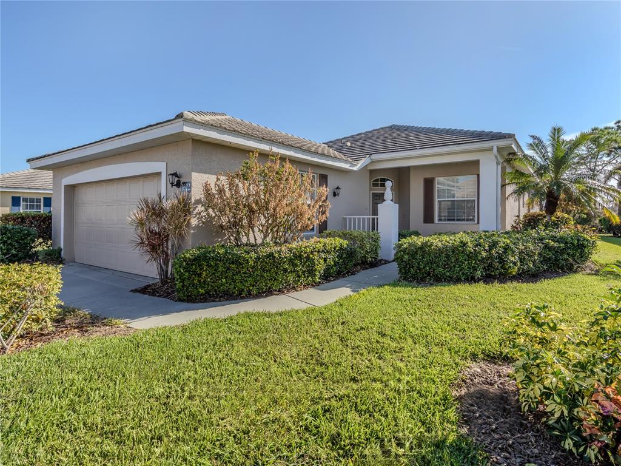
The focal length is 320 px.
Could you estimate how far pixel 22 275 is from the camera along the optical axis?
14.9ft

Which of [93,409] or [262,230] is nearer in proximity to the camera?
[93,409]

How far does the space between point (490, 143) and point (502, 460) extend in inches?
391

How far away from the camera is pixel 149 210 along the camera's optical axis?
23.9 feet

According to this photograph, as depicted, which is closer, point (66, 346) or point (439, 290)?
point (66, 346)

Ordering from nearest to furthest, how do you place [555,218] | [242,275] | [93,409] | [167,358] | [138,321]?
[93,409] → [167,358] → [138,321] → [242,275] → [555,218]

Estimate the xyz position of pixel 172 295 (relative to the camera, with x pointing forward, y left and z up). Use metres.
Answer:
(6.74, 2.95, -1.34)

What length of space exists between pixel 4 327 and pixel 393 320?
5252mm

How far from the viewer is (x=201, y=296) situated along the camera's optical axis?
653cm

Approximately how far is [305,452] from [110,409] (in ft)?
5.76

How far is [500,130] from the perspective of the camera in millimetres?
11336

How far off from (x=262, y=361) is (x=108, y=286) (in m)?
5.94

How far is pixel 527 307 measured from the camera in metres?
3.07

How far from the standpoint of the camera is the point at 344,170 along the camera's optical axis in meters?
12.1

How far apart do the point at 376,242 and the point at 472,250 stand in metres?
3.16

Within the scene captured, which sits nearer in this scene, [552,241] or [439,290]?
[439,290]

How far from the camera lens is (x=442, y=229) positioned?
13242 millimetres

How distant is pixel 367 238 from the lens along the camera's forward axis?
382 inches

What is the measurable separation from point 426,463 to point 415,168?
12.8 metres

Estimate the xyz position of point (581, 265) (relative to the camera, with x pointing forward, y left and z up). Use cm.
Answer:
(931, -800, -96)

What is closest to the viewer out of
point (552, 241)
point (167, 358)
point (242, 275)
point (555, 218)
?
point (167, 358)

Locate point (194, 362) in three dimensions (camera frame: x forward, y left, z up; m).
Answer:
(3.61, 1.33, -1.48)

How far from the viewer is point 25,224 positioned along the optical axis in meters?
13.1
